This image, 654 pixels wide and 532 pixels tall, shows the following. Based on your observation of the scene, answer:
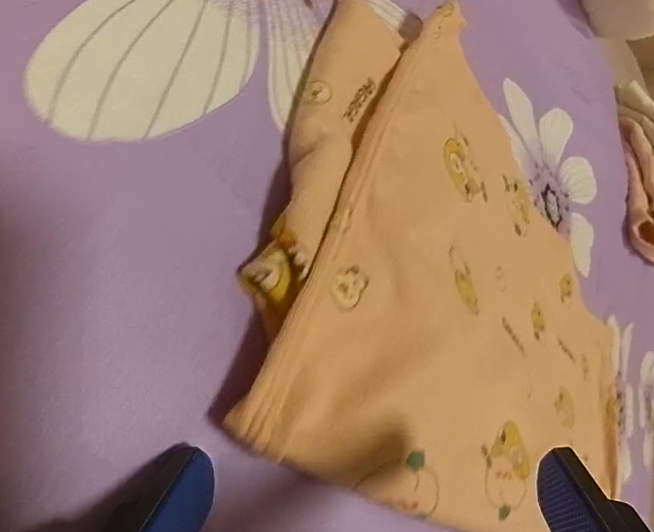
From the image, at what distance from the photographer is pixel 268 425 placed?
11.7cm

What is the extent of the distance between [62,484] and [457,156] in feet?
0.689

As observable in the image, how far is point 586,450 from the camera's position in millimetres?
309

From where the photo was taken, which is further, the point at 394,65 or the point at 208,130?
the point at 394,65

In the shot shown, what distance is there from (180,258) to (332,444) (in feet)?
0.216

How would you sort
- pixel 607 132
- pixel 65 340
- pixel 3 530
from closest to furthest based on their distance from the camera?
pixel 3 530 < pixel 65 340 < pixel 607 132

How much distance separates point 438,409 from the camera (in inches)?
6.39

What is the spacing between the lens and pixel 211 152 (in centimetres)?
13.2

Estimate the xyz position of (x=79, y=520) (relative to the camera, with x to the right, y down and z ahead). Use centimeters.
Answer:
(-5.3, 5.0, 8.1)

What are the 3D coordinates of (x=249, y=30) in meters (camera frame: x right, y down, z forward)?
(-0.028, -0.081, 0.153)

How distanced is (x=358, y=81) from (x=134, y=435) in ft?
0.497

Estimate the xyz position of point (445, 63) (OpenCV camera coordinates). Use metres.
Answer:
(0.061, -0.110, 0.241)

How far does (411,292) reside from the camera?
0.162 m

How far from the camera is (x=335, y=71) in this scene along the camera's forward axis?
0.176 m

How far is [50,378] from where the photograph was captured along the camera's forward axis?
0.284 feet

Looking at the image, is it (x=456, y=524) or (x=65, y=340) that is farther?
(x=456, y=524)

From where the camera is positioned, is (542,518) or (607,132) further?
(607,132)

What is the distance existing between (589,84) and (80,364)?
56.9 cm

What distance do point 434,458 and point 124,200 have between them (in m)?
0.126

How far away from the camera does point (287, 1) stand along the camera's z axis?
0.567ft

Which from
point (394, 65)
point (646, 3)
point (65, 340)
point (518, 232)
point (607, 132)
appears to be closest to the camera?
point (65, 340)

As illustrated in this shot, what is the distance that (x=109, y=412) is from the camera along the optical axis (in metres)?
0.094

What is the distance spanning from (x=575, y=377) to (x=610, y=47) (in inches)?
33.01
